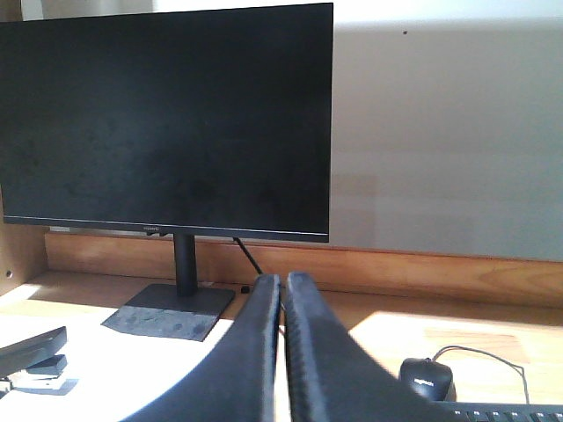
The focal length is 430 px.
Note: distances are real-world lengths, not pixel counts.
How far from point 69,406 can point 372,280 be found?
0.506 meters

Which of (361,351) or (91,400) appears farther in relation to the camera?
(91,400)

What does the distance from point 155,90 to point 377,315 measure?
1.603ft

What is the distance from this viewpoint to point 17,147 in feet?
2.312

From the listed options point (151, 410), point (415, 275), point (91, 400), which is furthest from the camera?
point (415, 275)

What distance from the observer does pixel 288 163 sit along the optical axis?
599 millimetres

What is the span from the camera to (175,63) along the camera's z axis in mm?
604

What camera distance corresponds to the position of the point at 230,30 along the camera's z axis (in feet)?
1.886

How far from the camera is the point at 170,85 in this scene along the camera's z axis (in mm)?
614

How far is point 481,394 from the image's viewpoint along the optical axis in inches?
20.69

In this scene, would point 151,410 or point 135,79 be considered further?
point 135,79

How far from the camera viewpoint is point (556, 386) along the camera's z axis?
53.6 cm

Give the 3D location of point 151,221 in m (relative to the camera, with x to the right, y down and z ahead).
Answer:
(-0.199, 0.036, 0.677)

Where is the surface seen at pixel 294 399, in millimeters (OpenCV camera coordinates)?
(3, 42, 92)

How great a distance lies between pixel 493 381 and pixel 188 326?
0.424 meters

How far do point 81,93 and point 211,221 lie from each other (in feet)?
0.892

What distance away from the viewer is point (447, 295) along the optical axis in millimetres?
765

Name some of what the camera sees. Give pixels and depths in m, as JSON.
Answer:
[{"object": "stapler", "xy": [31, 349], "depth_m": 0.512}]
